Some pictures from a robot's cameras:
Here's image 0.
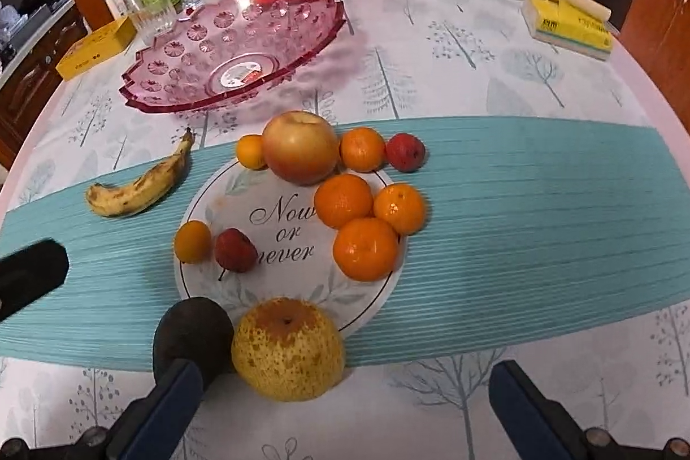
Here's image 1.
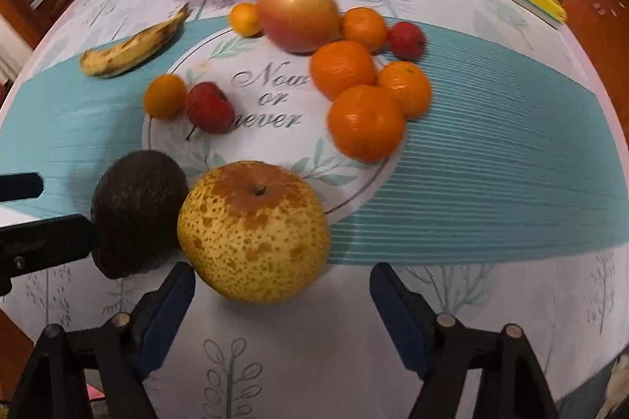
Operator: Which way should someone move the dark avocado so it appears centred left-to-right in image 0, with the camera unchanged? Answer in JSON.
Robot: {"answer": "right"}
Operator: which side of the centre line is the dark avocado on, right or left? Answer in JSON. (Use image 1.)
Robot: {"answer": "left"}
